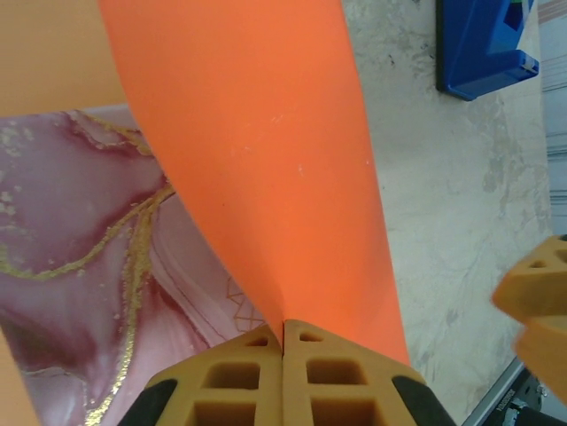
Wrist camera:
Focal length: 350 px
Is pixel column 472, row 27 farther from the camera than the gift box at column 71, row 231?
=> Yes
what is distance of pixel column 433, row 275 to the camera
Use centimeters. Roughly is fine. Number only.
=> 33
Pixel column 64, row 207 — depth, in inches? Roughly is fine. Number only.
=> 4
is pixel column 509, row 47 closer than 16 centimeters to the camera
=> No
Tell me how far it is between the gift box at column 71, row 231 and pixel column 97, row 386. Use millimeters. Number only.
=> 44
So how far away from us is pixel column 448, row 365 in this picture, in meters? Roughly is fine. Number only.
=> 0.35
